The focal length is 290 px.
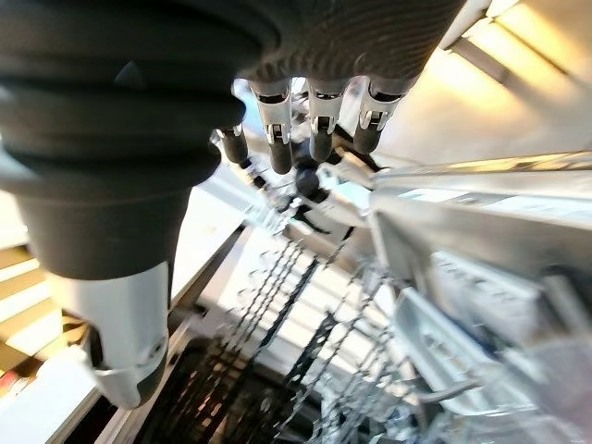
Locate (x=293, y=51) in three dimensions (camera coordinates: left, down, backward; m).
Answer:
(-0.003, -0.045, -0.071)

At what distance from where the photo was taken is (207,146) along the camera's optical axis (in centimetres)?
6.2

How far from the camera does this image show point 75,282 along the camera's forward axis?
2.56 inches

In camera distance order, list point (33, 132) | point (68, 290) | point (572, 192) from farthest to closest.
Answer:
point (572, 192)
point (68, 290)
point (33, 132)

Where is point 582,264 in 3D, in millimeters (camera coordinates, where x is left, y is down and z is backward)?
(-121, 11, -117)

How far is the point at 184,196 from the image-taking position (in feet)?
0.212

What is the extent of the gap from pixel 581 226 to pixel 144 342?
158mm

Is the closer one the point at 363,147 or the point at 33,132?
the point at 33,132

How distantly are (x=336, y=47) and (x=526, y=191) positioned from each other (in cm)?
11.9

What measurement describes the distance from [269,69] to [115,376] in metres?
0.094

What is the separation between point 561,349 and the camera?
13.5cm

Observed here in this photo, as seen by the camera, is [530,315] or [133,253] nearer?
[133,253]

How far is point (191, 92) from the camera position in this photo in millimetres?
54

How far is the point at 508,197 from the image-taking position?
5.57 inches

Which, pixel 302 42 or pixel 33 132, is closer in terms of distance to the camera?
pixel 33 132

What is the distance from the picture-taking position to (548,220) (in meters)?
0.121

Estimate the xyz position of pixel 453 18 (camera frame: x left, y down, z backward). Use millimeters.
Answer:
(-39, -50, -67)

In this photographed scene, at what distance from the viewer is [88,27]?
0.127ft

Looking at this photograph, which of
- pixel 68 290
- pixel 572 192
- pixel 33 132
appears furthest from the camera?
pixel 572 192

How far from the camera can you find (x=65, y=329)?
73mm

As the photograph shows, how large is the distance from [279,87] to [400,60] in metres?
0.054

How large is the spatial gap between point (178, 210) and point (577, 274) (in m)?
0.158
